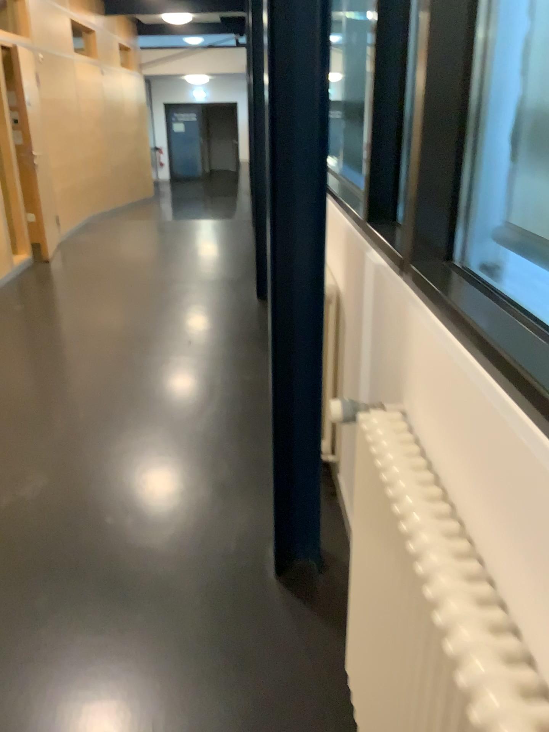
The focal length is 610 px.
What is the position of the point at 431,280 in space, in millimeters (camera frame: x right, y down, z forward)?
(339, -166, 1311)

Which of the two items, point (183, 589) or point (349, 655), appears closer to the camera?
point (349, 655)

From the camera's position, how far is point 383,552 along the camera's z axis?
1.11 metres

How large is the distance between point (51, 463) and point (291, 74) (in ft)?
6.53

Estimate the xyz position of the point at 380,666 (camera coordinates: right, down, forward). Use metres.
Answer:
(0.20, 0.58, 1.15)

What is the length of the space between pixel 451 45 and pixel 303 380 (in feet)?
3.09

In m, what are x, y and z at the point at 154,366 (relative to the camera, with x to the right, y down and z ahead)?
(-0.73, 0.05, 3.76)

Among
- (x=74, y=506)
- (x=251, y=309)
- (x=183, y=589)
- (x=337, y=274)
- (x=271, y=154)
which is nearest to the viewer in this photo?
(x=271, y=154)

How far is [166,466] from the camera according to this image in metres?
2.71

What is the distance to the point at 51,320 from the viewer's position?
4613mm

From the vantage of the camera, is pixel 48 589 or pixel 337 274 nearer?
pixel 337 274

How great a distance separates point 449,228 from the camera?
1.35 m

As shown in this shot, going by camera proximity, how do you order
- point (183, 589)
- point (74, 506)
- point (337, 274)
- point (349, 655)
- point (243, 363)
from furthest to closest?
point (243, 363) → point (74, 506) → point (183, 589) → point (337, 274) → point (349, 655)

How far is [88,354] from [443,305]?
318 centimetres

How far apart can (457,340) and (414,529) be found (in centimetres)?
32

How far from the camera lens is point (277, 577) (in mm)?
2057

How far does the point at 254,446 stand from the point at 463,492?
75.1 inches

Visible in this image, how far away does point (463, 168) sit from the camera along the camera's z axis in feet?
4.30

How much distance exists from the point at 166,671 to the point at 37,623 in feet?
1.53

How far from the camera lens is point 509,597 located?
821 mm

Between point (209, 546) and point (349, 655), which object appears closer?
point (349, 655)

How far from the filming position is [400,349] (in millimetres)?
1459

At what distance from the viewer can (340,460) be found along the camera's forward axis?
2.17m
